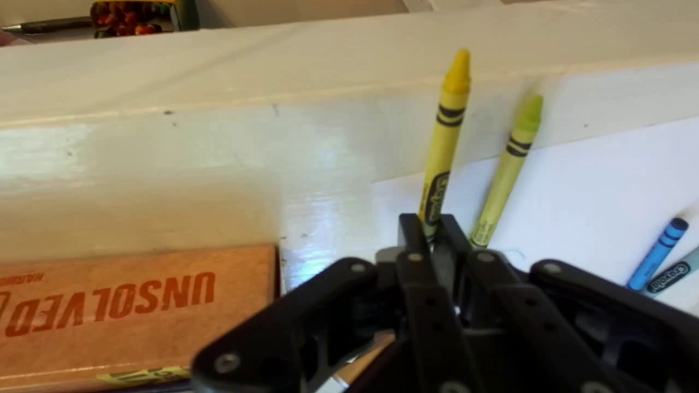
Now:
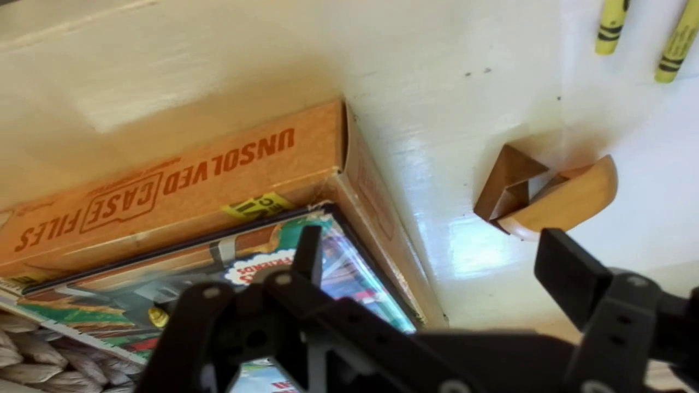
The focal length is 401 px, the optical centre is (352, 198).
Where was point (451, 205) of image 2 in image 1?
hidden
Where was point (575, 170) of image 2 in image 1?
hidden
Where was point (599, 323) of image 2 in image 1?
on the gripper
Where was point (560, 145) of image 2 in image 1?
hidden
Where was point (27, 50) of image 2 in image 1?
out of view
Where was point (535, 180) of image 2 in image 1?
hidden
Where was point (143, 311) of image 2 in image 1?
out of view
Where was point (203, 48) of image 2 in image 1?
out of view
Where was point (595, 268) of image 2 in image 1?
on the gripper
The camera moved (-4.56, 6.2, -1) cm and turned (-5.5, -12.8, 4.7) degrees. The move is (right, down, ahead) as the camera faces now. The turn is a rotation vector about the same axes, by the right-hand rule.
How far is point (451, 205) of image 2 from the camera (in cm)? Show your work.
In image 1: hidden, so can't triangulate
Depth ≈ 27.4 cm
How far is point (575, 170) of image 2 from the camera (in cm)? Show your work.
In image 1: hidden, so can't triangulate
Depth ≈ 24.8 cm
